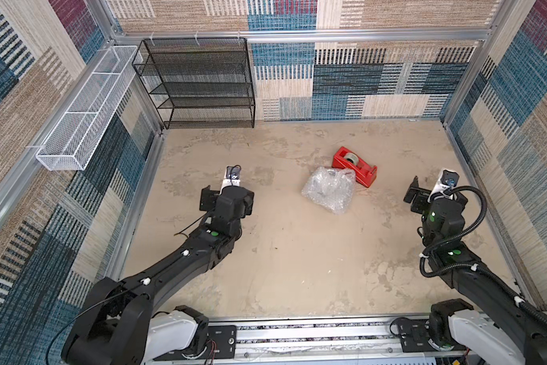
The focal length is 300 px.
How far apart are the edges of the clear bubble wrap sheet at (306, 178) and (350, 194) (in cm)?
15.2
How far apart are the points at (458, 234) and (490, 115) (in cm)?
56.3
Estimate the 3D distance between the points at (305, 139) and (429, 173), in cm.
46.7
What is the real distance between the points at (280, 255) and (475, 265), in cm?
50.0
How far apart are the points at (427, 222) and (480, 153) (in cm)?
55.8
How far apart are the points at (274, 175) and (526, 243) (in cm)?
78.0
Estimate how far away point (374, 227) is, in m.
0.945
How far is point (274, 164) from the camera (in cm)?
110.6
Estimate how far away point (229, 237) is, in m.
0.668
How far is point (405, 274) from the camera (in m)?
0.856
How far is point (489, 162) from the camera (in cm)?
102.0
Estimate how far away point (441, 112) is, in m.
1.252
